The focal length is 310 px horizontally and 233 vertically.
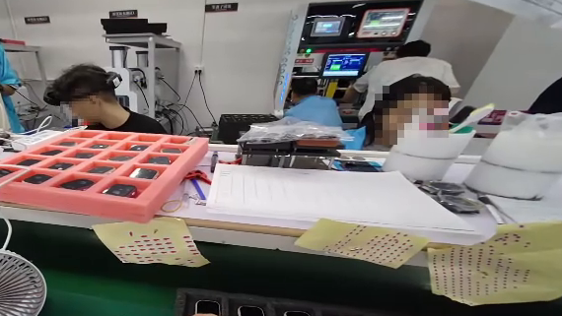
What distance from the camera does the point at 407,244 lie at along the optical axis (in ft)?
1.370

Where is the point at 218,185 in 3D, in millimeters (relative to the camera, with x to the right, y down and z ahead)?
(-89, 53, 491)

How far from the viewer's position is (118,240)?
1.285 ft

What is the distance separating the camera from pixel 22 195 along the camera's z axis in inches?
12.69

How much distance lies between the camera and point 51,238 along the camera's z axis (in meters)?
0.805

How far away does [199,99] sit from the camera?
136.53 inches

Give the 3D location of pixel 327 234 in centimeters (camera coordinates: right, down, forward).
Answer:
(5.2, 11.8, 39.8)

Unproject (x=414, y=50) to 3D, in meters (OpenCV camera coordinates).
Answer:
(0.817, -0.942, 2.946)

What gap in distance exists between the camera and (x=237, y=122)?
264.6 centimetres

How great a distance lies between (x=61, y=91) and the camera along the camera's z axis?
98.4cm

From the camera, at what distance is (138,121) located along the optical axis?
4.072 ft

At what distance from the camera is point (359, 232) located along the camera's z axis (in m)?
0.403

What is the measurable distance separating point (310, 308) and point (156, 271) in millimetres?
430
